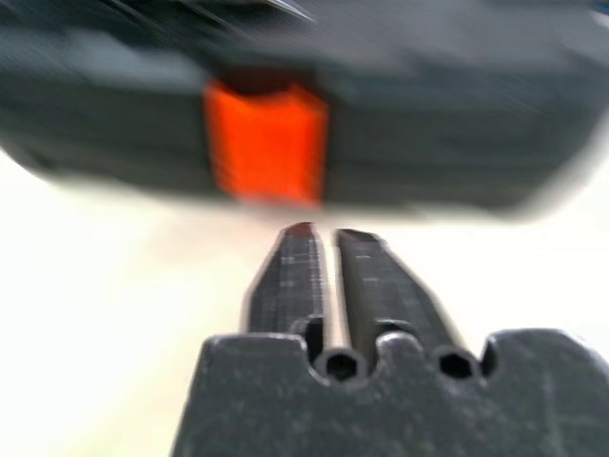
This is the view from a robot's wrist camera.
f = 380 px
depth from camera for the point at (370,270)
Give it in cm. Round it. Tell me briefly.
8 centimetres, roughly.

Need to know if the point at (475,407) is further from the camera than the point at (311,248).
no

Range to the point at (473,132)? Give it in cm. Round it. Answer in a sentence.
It's roughly 11 centimetres from the lens.

